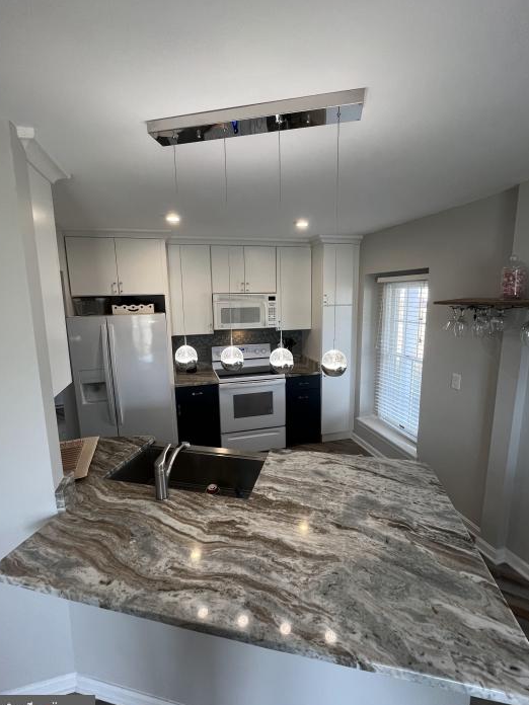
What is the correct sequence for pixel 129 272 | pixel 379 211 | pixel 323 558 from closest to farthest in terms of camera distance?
pixel 323 558, pixel 379 211, pixel 129 272

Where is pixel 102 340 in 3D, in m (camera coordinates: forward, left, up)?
(2.85, 1.45, 0.11)

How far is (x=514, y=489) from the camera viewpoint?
2126mm

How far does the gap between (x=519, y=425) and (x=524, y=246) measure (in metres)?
1.09

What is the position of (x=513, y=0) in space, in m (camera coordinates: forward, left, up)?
(0.69, -0.54, 0.77)

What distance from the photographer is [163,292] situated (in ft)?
10.4

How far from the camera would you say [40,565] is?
1109mm

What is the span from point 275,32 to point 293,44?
0.06 metres

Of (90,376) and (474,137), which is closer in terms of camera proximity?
(474,137)

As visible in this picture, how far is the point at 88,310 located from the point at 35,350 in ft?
7.83

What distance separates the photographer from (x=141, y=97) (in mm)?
1014

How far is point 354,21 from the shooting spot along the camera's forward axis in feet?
2.45

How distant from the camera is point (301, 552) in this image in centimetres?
114

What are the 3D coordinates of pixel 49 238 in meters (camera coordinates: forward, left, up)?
(1.48, 1.01, 0.53)

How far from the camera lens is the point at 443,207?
2393mm

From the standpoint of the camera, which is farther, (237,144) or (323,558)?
(237,144)

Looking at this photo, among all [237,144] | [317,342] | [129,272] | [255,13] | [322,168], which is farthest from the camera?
[317,342]

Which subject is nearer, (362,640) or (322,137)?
(362,640)

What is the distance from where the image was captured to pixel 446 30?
772 mm

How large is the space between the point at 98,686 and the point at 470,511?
2.49 m

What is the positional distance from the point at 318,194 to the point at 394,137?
0.79m

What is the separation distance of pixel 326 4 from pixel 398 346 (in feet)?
9.80

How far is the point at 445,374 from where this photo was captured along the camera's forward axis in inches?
101
